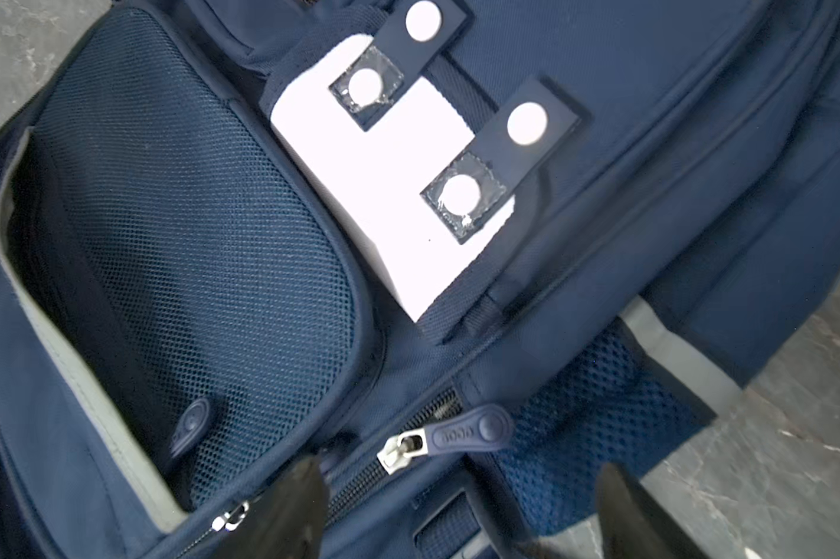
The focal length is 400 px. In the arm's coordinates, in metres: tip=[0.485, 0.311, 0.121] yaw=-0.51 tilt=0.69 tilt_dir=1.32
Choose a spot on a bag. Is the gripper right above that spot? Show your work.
Bag: at (622, 98)
Where the gripper would land: (479, 437)
Error right in the image: about 0.051 m
Error up in the image: about 0.103 m
Image right, in the arm's axes = (cos(yaw), sin(yaw)) = (cos(-0.51), sin(-0.51)) = (0.873, -0.488)
Image up, in the arm's axes = (-sin(yaw), cos(yaw)) = (0.488, 0.873)
Move = error right * image right + error up * image up = 0.051 * (0.873, -0.488) + 0.103 * (0.488, 0.873) = (0.095, 0.065) m
Target = tip + move = (0.485, 0.311) + (0.095, 0.065) = (0.580, 0.376) m
Length of the move = sqrt(0.095^2 + 0.065^2) = 0.115 m
Lined up (within 0.02 m)? 0.115 >= 0.02, so no
